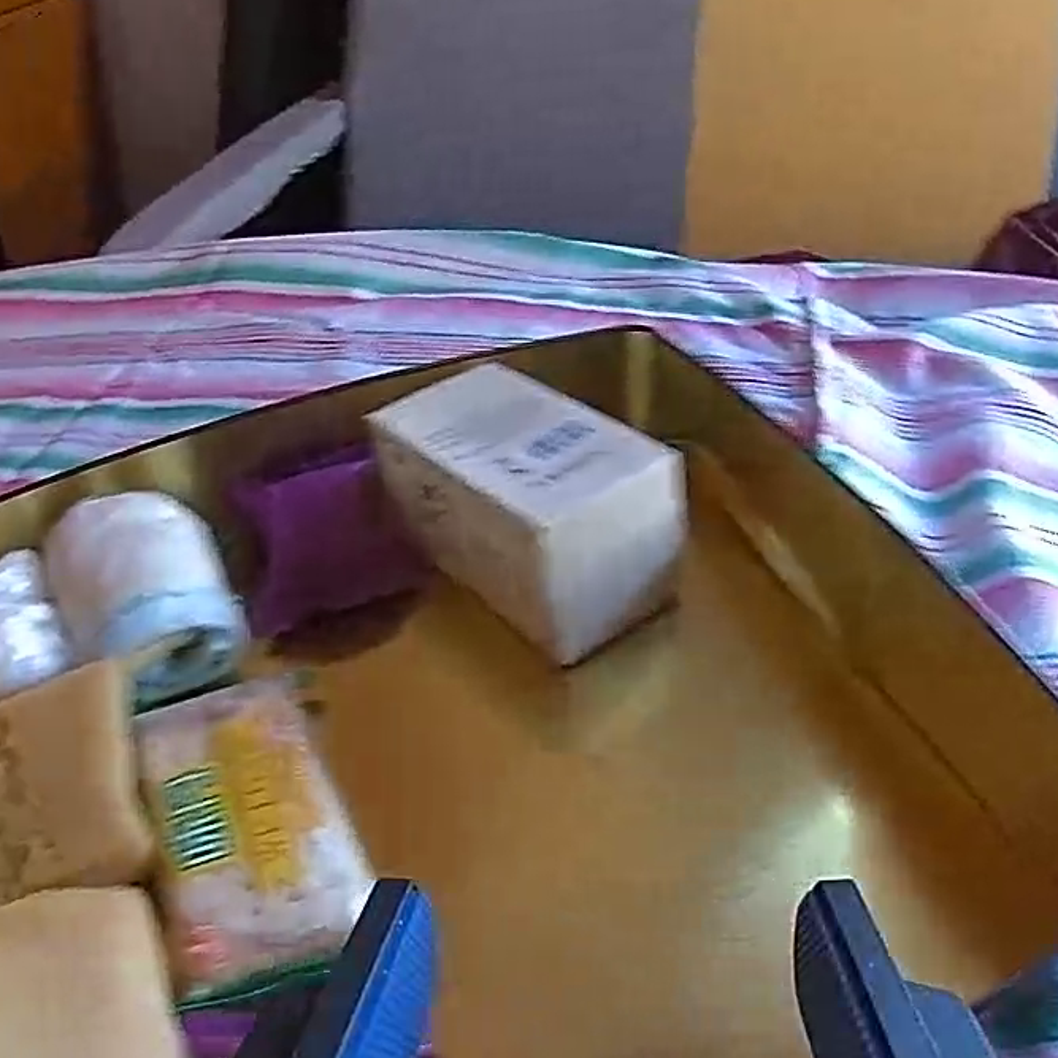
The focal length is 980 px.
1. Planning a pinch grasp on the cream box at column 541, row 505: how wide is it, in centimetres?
6.9 centimetres
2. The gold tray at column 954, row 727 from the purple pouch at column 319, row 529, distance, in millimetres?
206 millimetres
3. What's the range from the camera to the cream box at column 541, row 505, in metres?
0.261 metres
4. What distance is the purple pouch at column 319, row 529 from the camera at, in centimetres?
30.7 centimetres
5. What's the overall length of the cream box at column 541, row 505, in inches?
4.3 inches
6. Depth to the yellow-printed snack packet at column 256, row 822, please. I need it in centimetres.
23.1 centimetres
